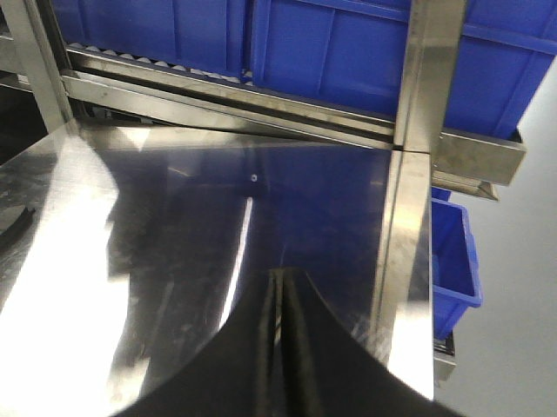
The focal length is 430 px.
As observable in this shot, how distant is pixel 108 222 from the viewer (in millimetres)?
525

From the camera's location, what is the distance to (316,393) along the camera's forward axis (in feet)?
0.208

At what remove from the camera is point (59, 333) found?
0.395 metres

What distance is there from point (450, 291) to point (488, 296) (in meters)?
0.577

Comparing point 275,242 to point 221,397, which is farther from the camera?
point 275,242

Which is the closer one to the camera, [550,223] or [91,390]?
[91,390]

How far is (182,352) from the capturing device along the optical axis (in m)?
0.376

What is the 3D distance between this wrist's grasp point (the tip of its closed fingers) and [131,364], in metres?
0.299

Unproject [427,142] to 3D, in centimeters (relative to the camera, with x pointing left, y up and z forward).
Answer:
(-22.3, 7.7, 63.7)

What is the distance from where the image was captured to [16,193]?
1.911ft

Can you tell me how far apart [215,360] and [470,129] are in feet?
2.369

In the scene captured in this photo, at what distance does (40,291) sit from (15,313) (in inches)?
1.17

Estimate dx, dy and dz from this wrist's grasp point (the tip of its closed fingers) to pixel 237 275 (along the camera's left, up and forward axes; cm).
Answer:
(4.1, -5.5, 32.8)

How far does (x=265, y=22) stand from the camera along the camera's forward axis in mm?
699

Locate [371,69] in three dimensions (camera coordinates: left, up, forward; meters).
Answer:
(-0.151, 0.199, 0.691)

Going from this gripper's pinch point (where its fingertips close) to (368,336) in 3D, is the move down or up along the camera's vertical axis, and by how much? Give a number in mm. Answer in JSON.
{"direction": "down", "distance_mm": 97}

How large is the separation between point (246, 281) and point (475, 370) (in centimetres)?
106.1

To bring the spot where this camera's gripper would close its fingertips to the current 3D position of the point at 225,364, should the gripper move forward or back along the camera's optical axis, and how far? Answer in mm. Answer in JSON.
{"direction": "back", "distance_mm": 48}

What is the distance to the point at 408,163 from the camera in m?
0.620

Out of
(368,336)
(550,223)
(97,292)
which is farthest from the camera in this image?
(550,223)

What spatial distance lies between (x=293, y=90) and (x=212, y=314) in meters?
0.463

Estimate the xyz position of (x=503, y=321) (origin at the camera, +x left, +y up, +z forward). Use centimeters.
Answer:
(-69.9, -39.6, 133.9)

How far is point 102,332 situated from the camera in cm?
39.5

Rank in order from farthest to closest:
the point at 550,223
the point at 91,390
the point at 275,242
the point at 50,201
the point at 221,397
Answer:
the point at 550,223 → the point at 50,201 → the point at 275,242 → the point at 91,390 → the point at 221,397

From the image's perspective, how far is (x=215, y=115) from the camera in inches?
28.07

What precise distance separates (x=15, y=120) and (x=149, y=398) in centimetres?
117.4

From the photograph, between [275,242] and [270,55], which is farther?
[270,55]
